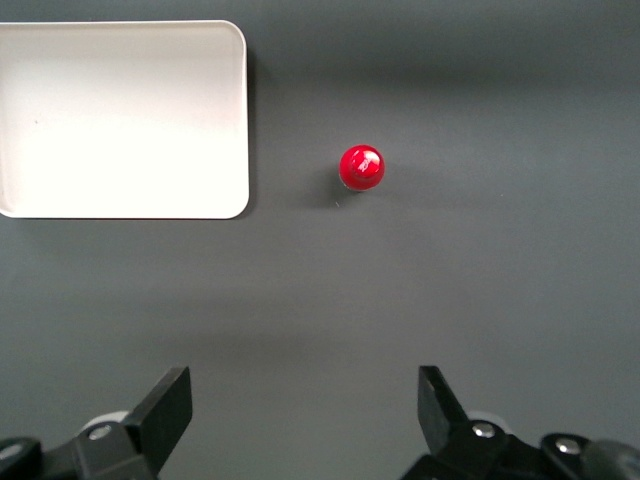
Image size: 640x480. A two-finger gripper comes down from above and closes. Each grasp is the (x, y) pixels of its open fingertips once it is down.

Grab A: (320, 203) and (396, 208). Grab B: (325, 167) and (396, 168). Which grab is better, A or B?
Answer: B

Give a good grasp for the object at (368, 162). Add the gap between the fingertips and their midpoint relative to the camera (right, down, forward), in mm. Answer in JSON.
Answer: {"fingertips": [[338, 147], [383, 191]], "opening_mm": 72, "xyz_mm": [41, -82, 439]}

